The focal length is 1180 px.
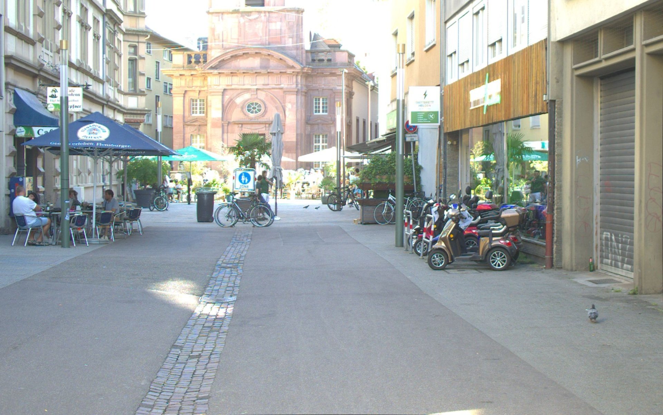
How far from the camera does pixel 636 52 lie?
627 inches

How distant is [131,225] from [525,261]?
15.1 m

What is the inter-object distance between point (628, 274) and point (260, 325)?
23.0 feet

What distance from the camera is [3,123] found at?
2758 cm

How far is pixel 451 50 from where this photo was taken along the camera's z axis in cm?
3235

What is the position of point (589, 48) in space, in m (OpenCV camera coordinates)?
(4.10, -2.42, 18.65)

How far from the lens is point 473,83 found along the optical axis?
92.2ft

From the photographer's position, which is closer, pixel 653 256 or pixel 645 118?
pixel 653 256

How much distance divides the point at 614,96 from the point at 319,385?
10.9 meters

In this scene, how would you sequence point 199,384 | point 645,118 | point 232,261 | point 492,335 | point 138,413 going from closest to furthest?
point 138,413
point 199,384
point 492,335
point 645,118
point 232,261

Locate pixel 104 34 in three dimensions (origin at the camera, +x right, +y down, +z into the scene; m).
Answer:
(-8.78, -6.55, 46.27)

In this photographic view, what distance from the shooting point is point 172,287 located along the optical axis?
17326mm

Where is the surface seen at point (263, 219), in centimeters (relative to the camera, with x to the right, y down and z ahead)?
(-204, 50, 3657)

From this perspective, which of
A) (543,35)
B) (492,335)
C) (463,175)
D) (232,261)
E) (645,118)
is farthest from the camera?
(463,175)

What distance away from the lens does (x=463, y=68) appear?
30024mm

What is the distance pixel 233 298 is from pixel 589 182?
616 centimetres

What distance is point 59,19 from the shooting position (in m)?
36.5

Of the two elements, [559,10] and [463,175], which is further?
[463,175]

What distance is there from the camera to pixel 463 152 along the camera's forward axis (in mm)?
31054

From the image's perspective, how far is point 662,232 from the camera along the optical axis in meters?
15.3

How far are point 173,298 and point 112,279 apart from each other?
8.11 ft

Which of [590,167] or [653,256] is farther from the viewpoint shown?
[590,167]

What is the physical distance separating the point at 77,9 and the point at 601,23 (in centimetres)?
2622
